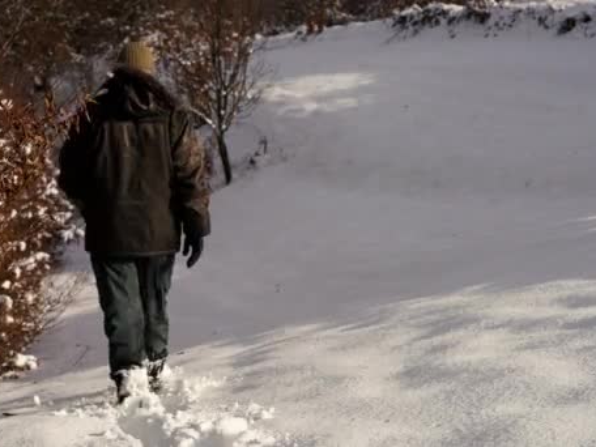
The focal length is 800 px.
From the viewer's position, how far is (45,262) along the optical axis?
309 inches

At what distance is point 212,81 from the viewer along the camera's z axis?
12.7 meters

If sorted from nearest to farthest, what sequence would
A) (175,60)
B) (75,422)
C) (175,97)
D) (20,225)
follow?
(75,422), (175,97), (20,225), (175,60)

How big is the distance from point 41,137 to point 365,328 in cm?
216

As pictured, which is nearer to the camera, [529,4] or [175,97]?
[175,97]

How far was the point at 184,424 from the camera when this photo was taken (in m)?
3.03

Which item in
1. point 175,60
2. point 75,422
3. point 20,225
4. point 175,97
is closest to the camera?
point 75,422

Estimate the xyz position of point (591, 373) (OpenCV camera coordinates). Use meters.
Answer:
(1.09, 0.55, 2.98)

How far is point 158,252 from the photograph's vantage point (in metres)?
3.70

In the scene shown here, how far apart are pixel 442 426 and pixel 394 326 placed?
154 cm

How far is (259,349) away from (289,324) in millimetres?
1537

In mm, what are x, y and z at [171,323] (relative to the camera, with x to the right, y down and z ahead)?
(-1200, 951, 7530)

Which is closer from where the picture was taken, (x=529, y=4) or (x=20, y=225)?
(x=20, y=225)

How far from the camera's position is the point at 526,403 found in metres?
2.80

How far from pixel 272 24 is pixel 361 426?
20.7 metres

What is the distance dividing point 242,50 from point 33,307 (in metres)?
6.70

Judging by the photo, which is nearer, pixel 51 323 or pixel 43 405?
pixel 43 405

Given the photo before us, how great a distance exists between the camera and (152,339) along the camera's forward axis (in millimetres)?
3863

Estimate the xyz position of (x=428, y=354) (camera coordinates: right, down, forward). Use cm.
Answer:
(57, 58, 354)

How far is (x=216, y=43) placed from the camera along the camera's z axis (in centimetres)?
1255

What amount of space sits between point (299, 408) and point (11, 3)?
698cm

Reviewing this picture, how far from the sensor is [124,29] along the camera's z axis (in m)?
19.3

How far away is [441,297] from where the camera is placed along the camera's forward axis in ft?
17.0
